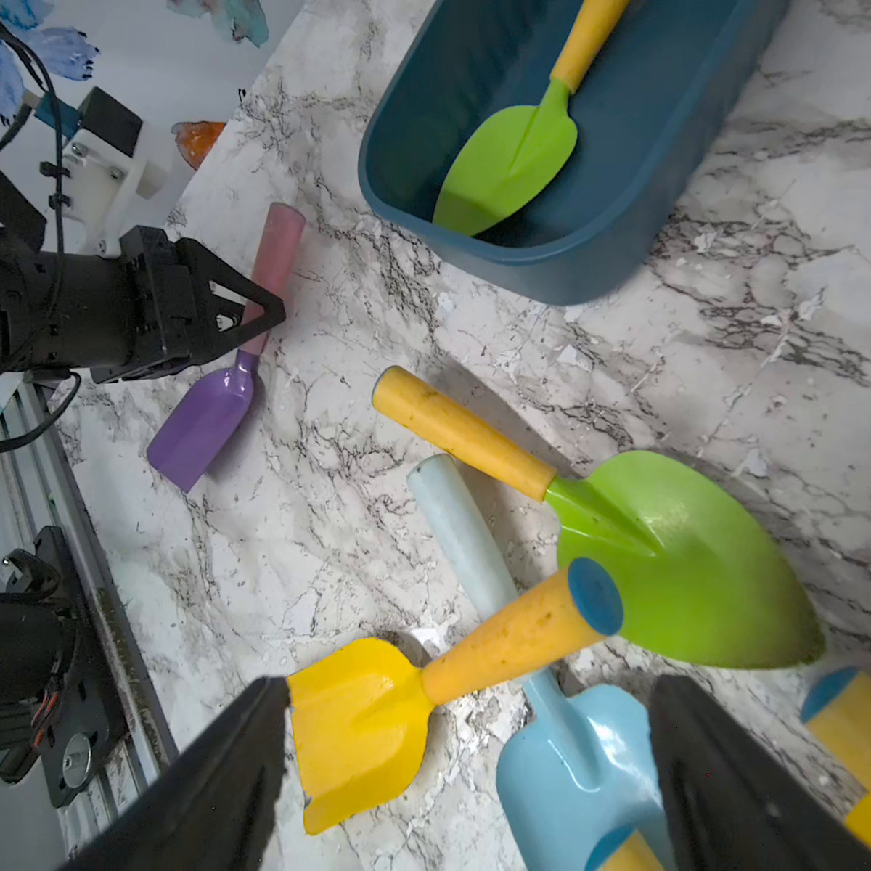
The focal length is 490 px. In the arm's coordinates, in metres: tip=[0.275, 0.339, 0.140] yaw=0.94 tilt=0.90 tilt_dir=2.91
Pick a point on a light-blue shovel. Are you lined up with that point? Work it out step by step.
Light-blue shovel: at (577, 769)
Where the gripper would land if lowered straight down: (597, 661)
Offset right in the picture ≈ -0.011 m
Offset up in the picture ≈ -0.038 m
Picture right, in the arm's axes = (cos(yaw), sin(yaw)) = (cos(0.94), sin(0.94)) = (0.590, 0.808)
Picture up, in the arm's axes = (-sin(yaw), cos(yaw)) = (-0.808, 0.590)
Move = offset right * picture right + offset up * picture up = -0.011 * (0.590, 0.808) + (-0.038) * (-0.808, 0.590) = (0.024, -0.031) m
New position = tip + move = (0.275, 0.339) + (0.024, -0.031) = (0.299, 0.308) m
Distance to move = sqrt(0.024^2 + (-0.031)^2) = 0.039 m
Lined up (within 0.02 m)? 0.039 >= 0.02, so no
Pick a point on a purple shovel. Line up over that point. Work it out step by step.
Purple shovel: at (194, 433)
Where the gripper would land if lowered straight down: (597, 661)
Offset right in the picture ≈ -0.265 m
Offset up in the picture ≈ 0.129 m
Picture right, in the arm's axes = (cos(yaw), sin(yaw)) = (cos(0.94), sin(0.94)) = (0.590, 0.808)
Picture up, in the arm's axes = (-sin(yaw), cos(yaw)) = (-0.808, 0.590)
Move = offset right * picture right + offset up * picture up = -0.265 * (0.590, 0.808) + 0.129 * (-0.808, 0.590) = (-0.261, -0.138) m
New position = tip + move = (0.275, 0.339) + (-0.261, -0.138) = (0.014, 0.201) m
Distance to move = sqrt((-0.261)^2 + (-0.138)^2) = 0.295 m
Lined up before the move (within 0.02 m)? 0.295 >= 0.02, so no
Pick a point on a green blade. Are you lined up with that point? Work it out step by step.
Green blade: at (519, 146)
Where the gripper would land if lowered straight down: (597, 661)
Offset right in the picture ≈ -0.019 m
Offset up in the picture ≈ 0.256 m
Picture right, in the arm's axes = (cos(yaw), sin(yaw)) = (cos(0.94), sin(0.94)) = (0.590, 0.808)
Picture up, in the arm's axes = (-sin(yaw), cos(yaw)) = (-0.808, 0.590)
Move = offset right * picture right + offset up * picture up = -0.019 * (0.590, 0.808) + 0.256 * (-0.808, 0.590) = (-0.218, 0.136) m
New position = tip + move = (0.275, 0.339) + (-0.218, 0.136) = (0.057, 0.475) m
Distance to move = sqrt((-0.218)^2 + 0.136^2) = 0.257 m
Lined up (within 0.02 m)? 0.257 >= 0.02, so no
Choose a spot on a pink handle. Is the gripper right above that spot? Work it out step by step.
Pink handle: at (281, 234)
Where the gripper would land if lowered straight down: (597, 661)
Offset right in the picture ≈ -0.192 m
Offset up in the picture ≈ 0.254 m
Picture right, in the arm's axes = (cos(yaw), sin(yaw)) = (cos(0.94), sin(0.94)) = (0.590, 0.808)
Picture up, in the arm's axes = (-sin(yaw), cos(yaw)) = (-0.808, 0.590)
Move = offset right * picture right + offset up * picture up = -0.192 * (0.590, 0.808) + 0.254 * (-0.808, 0.590) = (-0.319, -0.005) m
New position = tip + move = (0.275, 0.339) + (-0.319, -0.005) = (-0.044, 0.334) m
Distance to move = sqrt((-0.319)^2 + (-0.005)^2) = 0.319 m
Lined up (within 0.02 m)? 0.319 >= 0.02, so no
